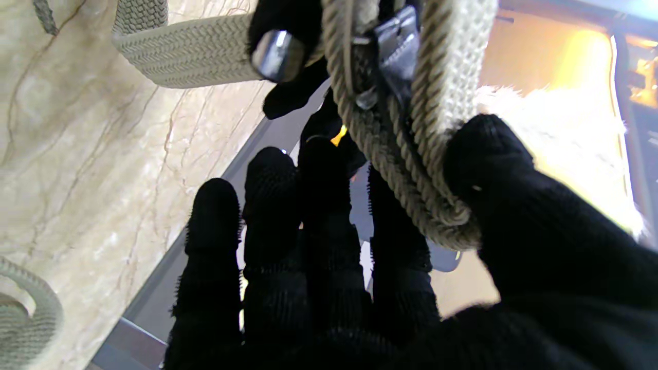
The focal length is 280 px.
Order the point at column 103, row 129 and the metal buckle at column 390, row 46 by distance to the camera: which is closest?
the metal buckle at column 390, row 46
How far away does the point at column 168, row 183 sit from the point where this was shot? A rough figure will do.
35 centimetres
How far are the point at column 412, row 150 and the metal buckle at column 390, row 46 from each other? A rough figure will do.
3 centimetres
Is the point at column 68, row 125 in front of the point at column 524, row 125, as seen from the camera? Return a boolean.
true
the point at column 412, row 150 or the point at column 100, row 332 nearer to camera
the point at column 412, row 150
